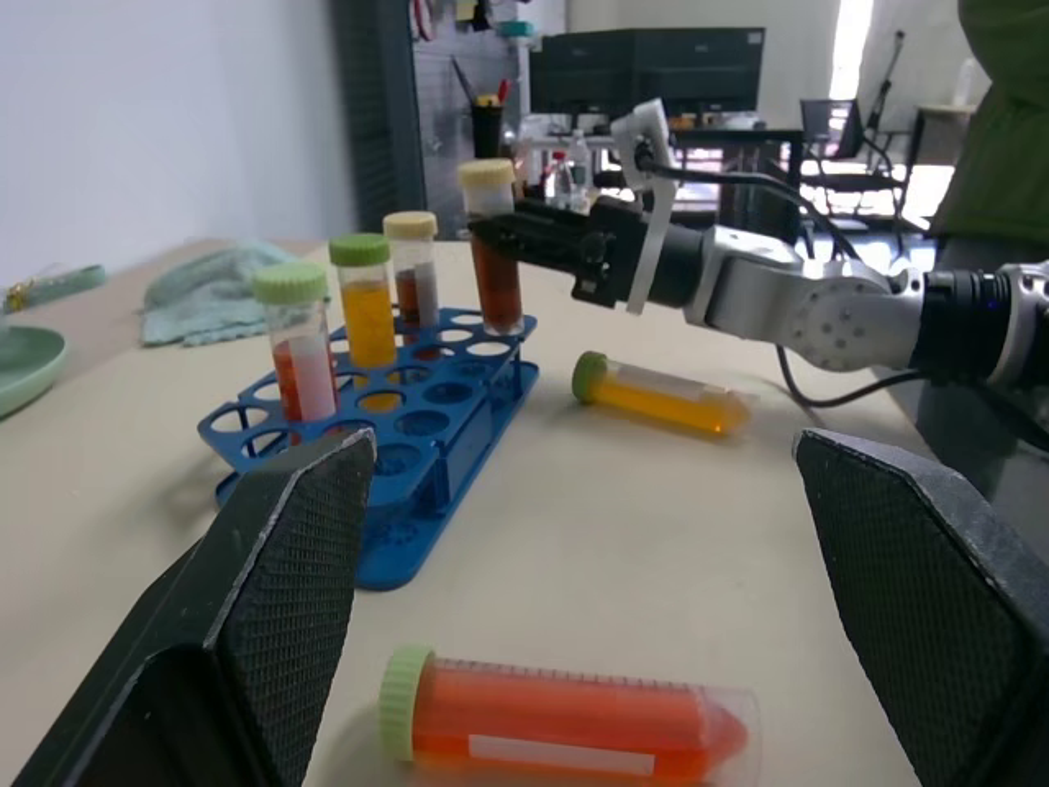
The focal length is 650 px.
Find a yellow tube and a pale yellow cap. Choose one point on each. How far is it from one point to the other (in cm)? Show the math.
Yellow tube: at (694, 405), depth ≈ 38.8 cm
Pale yellow cap: at (413, 225), depth ≈ 41.8 cm
Difference in the image plane ≈ 20.8 cm
Depth difference = 41.8 - 38.8 = 3.0 cm
Total distance = √(difference in the image plane² + depth difference²) = √(20.8² + 3.0²) = 21.0 cm
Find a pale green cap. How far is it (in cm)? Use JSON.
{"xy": [402, 676], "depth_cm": 19.9}
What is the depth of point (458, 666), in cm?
21.3
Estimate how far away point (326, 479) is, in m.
0.083
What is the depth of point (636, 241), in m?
0.375
